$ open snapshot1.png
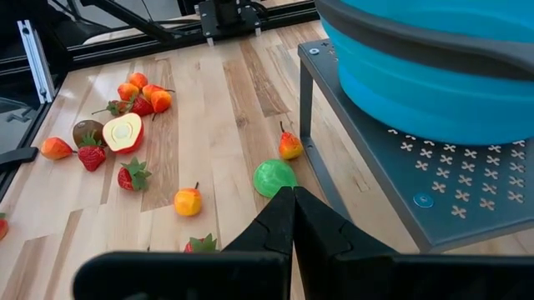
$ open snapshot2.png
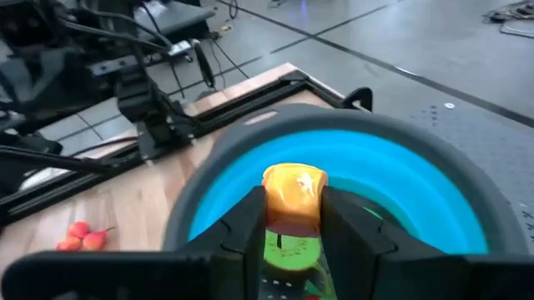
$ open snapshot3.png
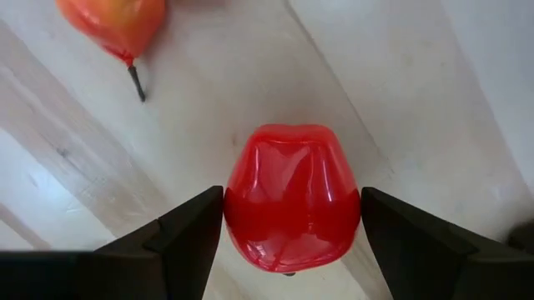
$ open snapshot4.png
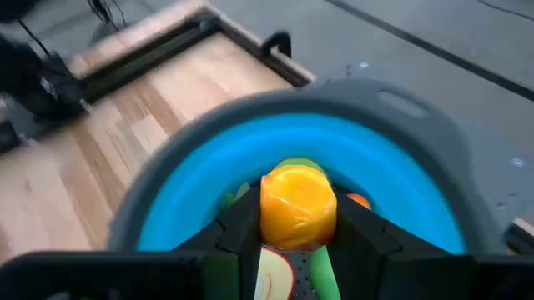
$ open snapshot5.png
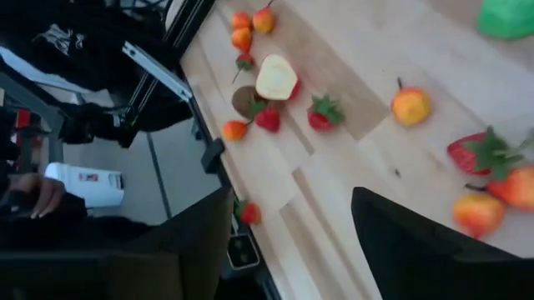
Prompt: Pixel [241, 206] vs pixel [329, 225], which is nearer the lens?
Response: pixel [329, 225]

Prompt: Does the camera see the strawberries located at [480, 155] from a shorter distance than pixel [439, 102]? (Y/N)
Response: Y

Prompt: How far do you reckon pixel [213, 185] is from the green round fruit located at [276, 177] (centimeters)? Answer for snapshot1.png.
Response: 8.2 cm

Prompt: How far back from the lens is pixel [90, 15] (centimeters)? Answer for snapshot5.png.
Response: 46.0 cm

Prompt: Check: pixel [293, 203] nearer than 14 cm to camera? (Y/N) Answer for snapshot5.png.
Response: N

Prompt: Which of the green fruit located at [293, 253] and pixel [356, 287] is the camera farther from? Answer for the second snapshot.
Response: the green fruit located at [293, 253]

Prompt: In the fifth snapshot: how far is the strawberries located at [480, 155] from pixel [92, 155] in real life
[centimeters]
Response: 409.5 cm

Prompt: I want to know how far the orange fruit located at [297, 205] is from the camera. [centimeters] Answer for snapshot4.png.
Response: 9.0 cm

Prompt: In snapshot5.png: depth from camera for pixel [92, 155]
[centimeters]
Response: 348.8 cm

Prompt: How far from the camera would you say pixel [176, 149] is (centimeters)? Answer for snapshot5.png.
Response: 219.4 cm

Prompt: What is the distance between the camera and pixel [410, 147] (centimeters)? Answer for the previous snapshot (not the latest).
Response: 17.0 cm

